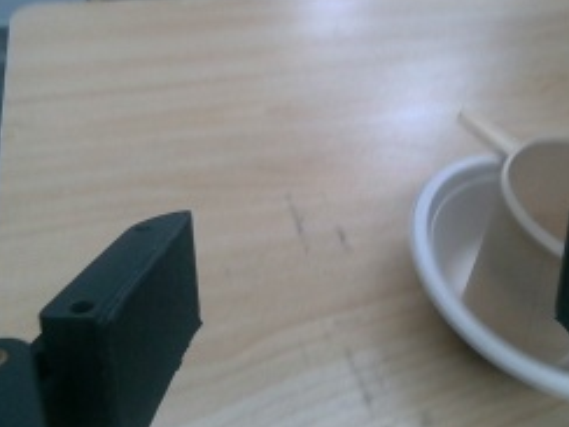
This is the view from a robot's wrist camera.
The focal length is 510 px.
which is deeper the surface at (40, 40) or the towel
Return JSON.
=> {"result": null}
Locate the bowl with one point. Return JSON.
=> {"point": [444, 222]}
